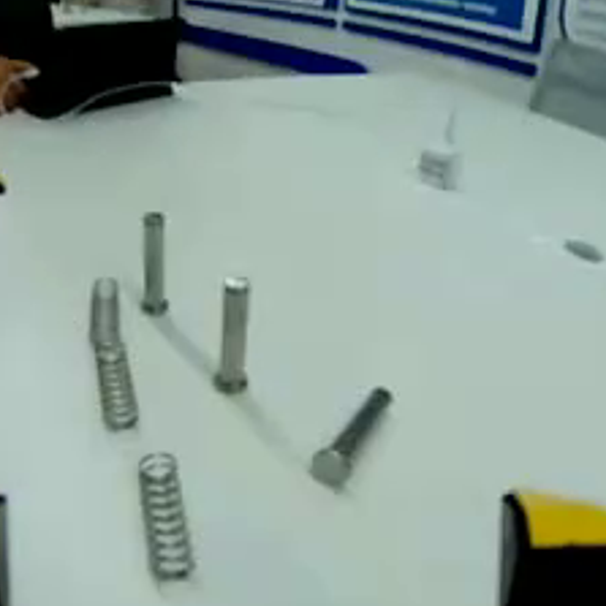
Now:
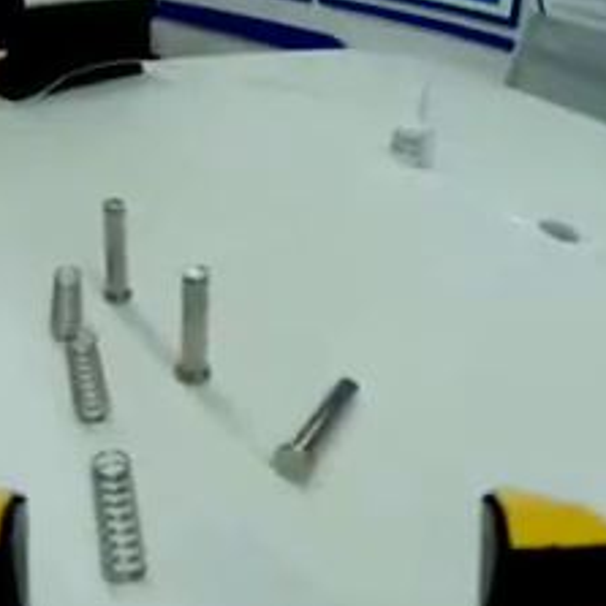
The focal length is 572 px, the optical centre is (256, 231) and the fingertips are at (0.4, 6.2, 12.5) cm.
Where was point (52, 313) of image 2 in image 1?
[91, 323]
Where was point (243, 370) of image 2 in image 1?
[279, 380]
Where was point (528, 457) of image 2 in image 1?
[551, 464]
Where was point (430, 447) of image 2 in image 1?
[461, 453]
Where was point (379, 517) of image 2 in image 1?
[409, 521]
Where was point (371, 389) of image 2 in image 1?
[403, 400]
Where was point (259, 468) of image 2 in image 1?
[295, 474]
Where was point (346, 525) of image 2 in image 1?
[379, 530]
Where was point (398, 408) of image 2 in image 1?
[429, 417]
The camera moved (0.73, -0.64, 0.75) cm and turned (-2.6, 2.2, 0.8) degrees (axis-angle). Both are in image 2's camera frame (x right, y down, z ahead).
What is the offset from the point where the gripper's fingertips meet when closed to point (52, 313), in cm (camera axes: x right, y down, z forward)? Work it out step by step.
Match in image 1: (91, 323)
Lens distortion: too large to triangulate
Depth ≈ 28.4 cm
Right of the camera ≈ -10.7 cm
Down from the camera ≈ 4.3 cm
Offset = (right, down, depth) − fingertips = (-10.7, 4.3, 28.4) − (0.4, 6.2, 12.5) = (-11.1, -1.9, 15.9) cm
Between the fingers? no
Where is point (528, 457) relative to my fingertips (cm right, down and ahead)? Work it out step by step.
Match in image 1: (551, 464)
Lens distortion: too large to triangulate
Depth ≈ 22.5 cm
Right of the camera ≈ 12.4 cm
Down from the camera ≈ 10.4 cm
Offset = (right, down, depth) − fingertips = (12.4, 10.4, 22.5) − (0.4, 6.2, 12.5) = (12.0, 4.2, 10.0) cm
Between the fingers? no
